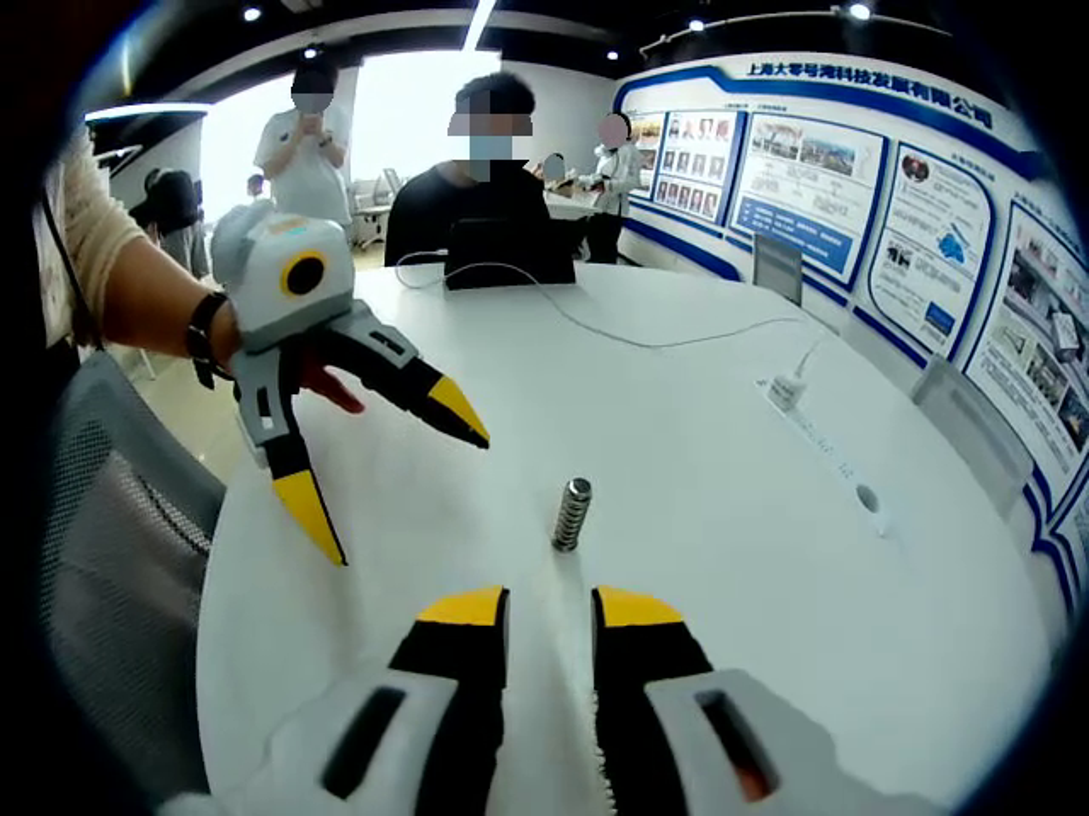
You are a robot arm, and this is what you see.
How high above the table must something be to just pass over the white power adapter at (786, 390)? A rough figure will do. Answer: It reaches 4 cm.
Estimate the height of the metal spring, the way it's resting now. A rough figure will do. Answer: I'd say 6 cm.
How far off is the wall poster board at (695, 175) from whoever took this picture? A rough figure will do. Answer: About 238 cm.
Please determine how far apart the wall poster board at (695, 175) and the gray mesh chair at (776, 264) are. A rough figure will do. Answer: It comes to 156 cm.
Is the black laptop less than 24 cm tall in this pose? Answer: Yes.
